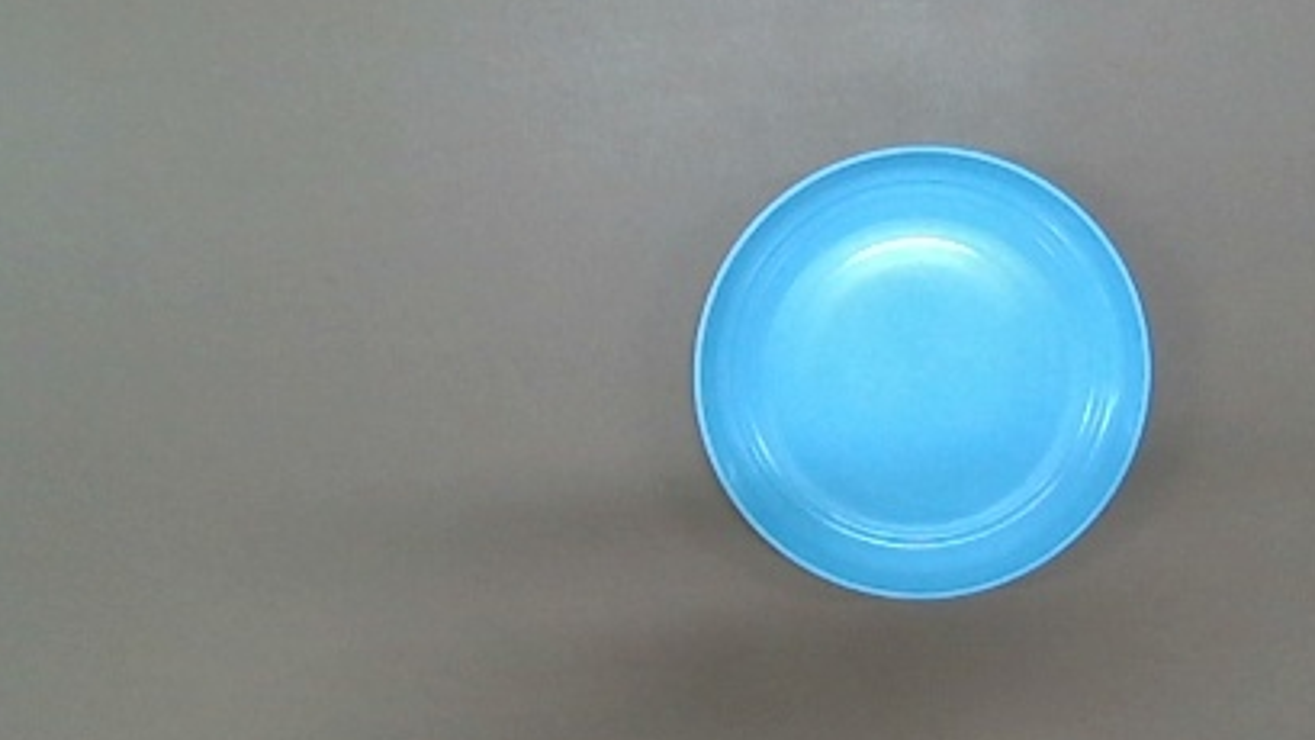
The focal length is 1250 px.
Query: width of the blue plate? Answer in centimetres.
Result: 19.9 cm.
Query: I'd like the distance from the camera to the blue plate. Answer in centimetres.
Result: 55.9 cm.
